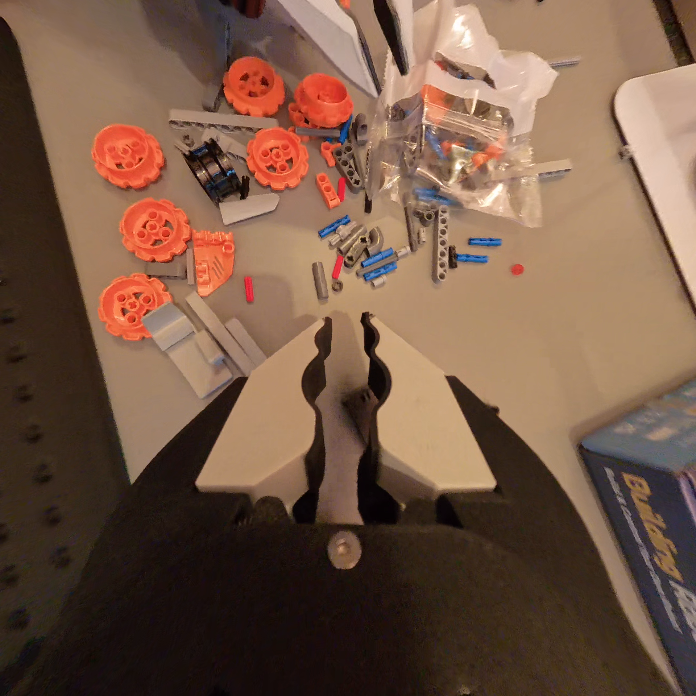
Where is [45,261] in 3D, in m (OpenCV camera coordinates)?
(-0.174, -0.050, 0.168)

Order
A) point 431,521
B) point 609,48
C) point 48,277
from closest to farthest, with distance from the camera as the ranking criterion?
point 431,521 → point 48,277 → point 609,48

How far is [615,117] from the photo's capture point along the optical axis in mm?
242

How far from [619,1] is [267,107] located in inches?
12.90

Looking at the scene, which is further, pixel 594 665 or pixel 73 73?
pixel 73 73

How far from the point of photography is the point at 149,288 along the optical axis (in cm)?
17.7

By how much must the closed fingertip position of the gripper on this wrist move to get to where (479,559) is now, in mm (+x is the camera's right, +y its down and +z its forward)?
(21, 50, -104)

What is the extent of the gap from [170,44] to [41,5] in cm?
8.2

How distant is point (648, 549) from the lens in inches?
7.15

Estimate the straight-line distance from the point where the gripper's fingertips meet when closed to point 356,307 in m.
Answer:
0.051

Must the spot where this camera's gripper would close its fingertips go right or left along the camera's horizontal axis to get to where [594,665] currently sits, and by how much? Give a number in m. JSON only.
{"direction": "right", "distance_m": 0.032}

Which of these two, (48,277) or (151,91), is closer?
(48,277)

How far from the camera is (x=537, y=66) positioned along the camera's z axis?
0.199 metres

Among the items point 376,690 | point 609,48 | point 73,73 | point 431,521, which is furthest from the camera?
point 609,48

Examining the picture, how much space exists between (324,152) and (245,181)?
5.8 cm

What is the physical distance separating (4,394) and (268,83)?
24.4cm

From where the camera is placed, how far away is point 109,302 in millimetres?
172

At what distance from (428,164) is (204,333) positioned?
0.598 ft

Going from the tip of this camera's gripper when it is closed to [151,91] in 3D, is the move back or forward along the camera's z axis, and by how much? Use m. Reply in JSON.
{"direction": "forward", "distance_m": 0.045}

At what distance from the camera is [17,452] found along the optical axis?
0.151m

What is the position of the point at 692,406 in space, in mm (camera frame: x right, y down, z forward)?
(229, 39, 194)

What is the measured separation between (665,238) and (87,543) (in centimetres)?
44.5

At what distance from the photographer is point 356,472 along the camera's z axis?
19.0cm

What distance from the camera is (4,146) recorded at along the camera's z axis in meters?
0.168

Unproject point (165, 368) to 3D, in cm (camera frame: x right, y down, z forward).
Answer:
(-11.4, 1.3, 18.2)

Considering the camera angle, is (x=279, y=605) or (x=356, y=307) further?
(x=356, y=307)

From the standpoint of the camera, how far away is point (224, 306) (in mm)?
191
